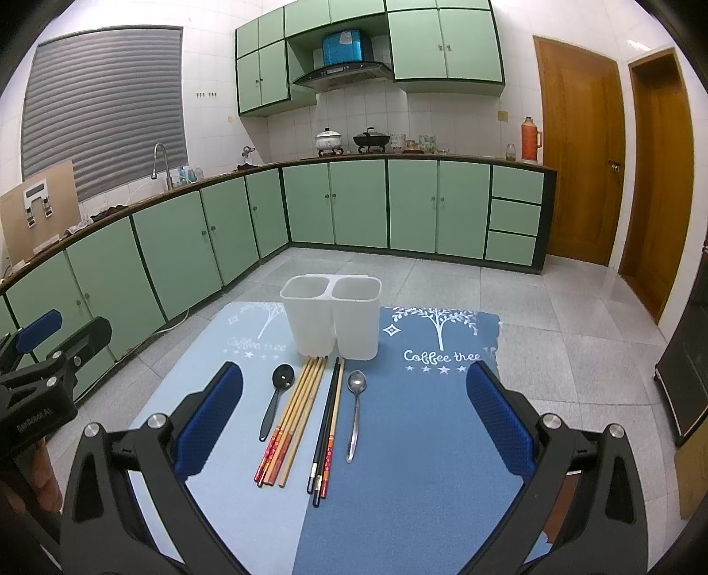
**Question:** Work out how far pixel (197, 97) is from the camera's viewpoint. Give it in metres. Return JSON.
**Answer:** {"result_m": 1.62}

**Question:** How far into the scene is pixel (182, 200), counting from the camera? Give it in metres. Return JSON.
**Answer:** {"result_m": 1.32}

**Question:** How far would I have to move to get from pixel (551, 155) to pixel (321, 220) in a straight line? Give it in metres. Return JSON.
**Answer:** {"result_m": 2.10}

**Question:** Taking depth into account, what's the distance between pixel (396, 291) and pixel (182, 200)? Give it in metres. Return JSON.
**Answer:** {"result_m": 1.43}

